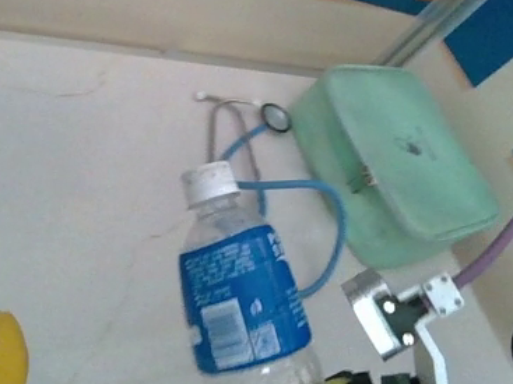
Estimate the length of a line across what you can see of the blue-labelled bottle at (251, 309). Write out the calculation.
True size: about 5.9 cm
Edges: (189, 328), (297, 296)
Size in the image = sqrt((297 - 189)^2 + (328 - 296)^2) = 113 px
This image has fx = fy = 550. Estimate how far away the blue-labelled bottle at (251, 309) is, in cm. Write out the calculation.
Distance from the camera = focal length * true size / size in the image = 550 * 5.9 / 113 = 28.7 cm
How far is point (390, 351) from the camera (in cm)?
28.3
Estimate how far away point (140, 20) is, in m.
0.649
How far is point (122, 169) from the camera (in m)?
0.544
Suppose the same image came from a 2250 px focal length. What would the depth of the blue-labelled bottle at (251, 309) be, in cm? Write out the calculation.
Distance from the camera = focal length * true size / size in the image = 2250 * 5.9 / 113 = 117.5 cm
